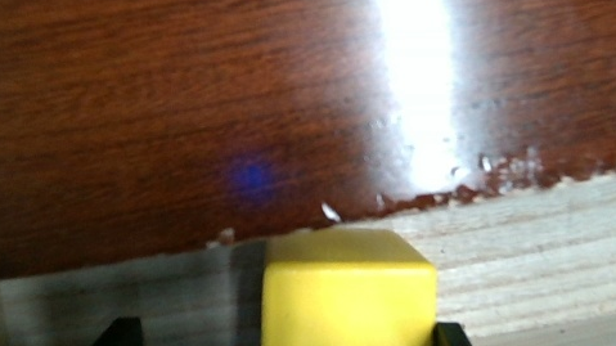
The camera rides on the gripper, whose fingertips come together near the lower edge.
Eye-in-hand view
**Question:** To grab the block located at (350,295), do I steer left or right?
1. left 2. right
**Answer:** 2

